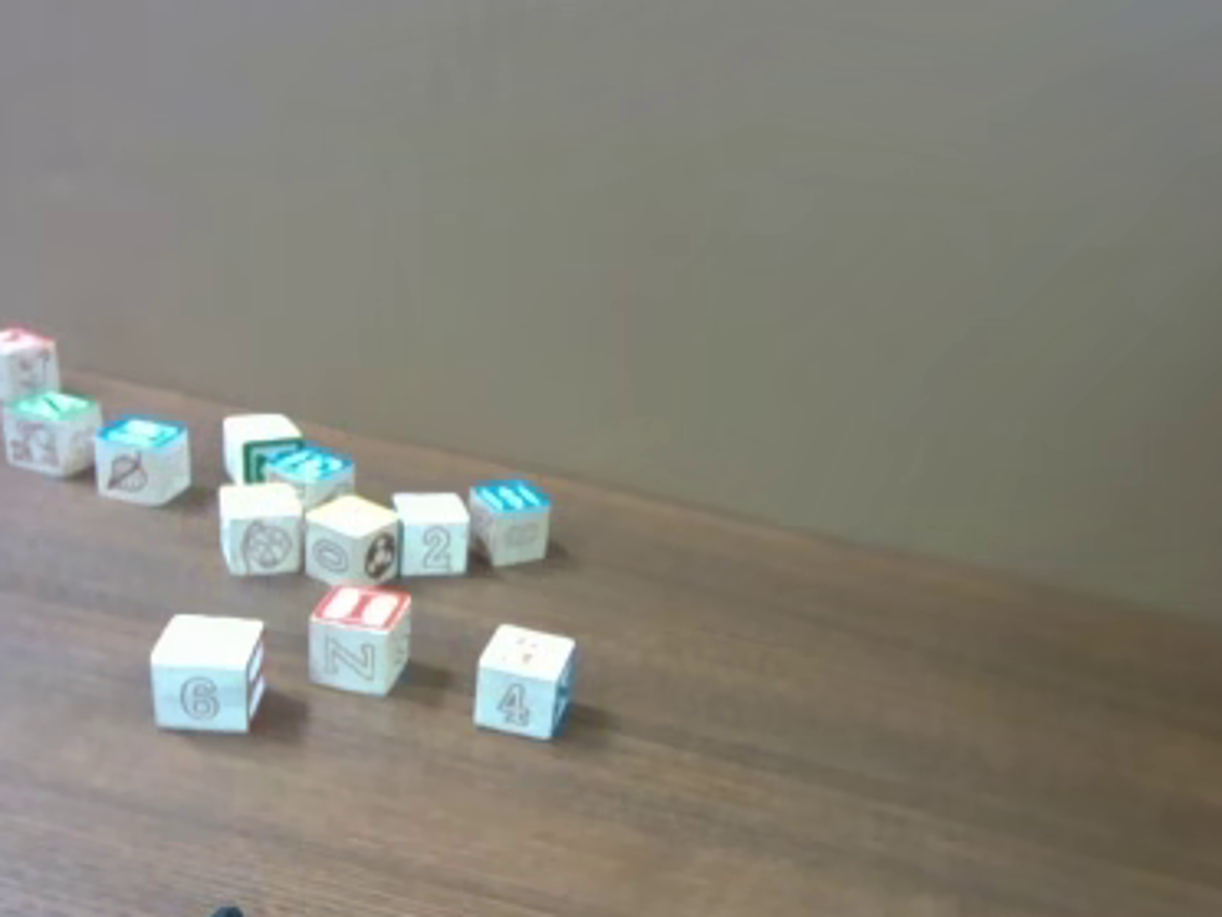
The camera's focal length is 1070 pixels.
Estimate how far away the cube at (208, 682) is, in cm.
37.3
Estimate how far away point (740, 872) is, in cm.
36.5
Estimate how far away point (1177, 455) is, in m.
0.597
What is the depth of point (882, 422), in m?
0.603
